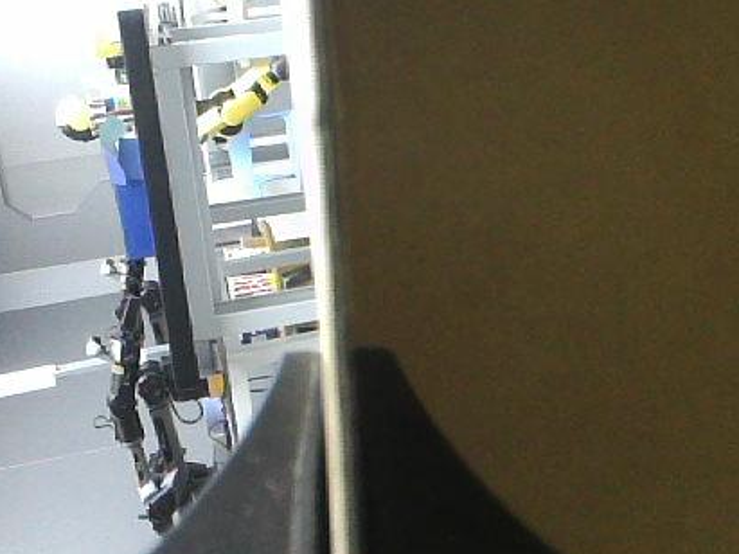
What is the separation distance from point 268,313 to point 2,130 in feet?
10.016

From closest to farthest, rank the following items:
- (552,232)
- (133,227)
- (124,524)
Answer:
(552,232)
(133,227)
(124,524)

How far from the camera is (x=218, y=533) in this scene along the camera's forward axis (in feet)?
0.257

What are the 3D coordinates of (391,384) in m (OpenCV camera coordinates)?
(0.002, 0.012, 0.106)

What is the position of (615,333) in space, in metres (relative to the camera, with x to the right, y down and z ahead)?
(0.042, 0.009, 0.158)

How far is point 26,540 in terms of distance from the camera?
12.106 feet

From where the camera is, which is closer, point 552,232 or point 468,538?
point 468,538

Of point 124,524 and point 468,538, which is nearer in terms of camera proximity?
point 468,538

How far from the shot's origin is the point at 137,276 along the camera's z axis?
2.304 m

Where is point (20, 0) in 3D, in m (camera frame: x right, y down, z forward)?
(-1.805, -1.427, 4.438)

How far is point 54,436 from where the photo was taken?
4219 millimetres

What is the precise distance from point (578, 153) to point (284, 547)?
3.64 inches

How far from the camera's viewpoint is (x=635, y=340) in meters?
0.158

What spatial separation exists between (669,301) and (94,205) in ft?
16.548

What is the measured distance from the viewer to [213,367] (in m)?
2.138

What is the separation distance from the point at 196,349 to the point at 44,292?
3.412m

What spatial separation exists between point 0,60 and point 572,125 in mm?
4912

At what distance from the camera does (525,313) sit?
0.154 metres

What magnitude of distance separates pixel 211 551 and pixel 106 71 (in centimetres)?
363.1

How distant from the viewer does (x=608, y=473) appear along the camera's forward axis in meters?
0.165

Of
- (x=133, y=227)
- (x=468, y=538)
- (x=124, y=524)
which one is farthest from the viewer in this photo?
(x=124, y=524)

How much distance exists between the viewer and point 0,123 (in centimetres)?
462.8
